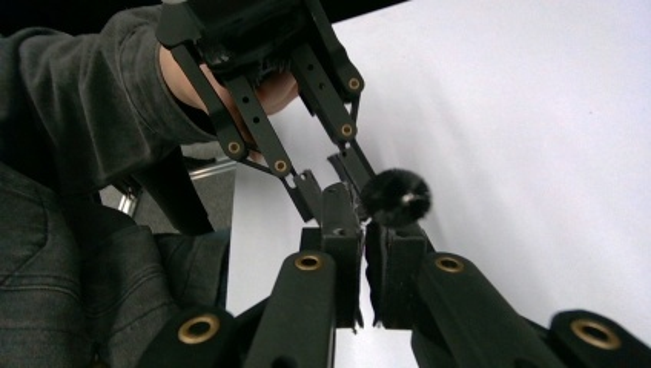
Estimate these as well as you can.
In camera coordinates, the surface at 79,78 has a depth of 11 inches.
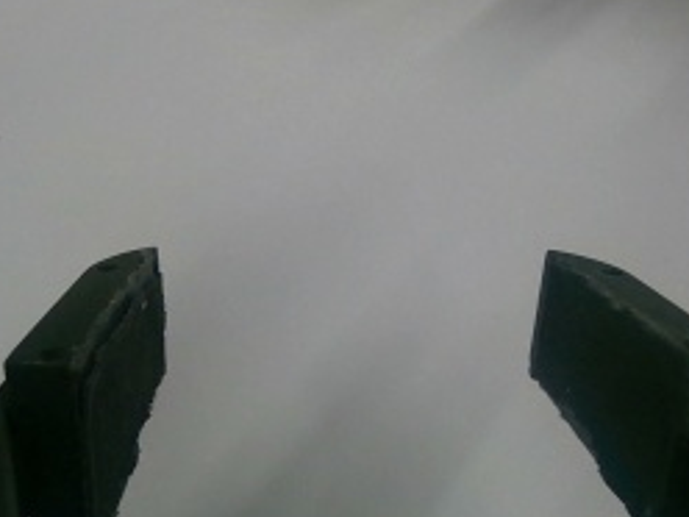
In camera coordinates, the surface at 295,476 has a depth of 7 inches.
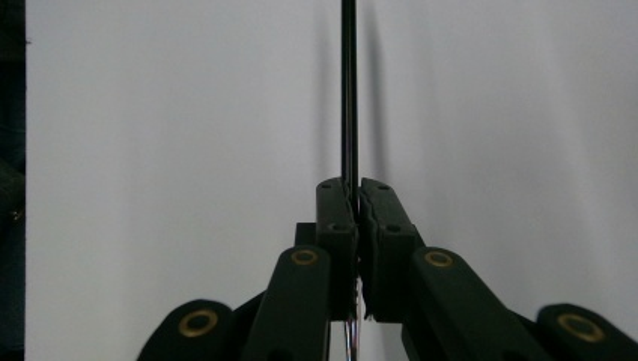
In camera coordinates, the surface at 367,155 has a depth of 6 inches.
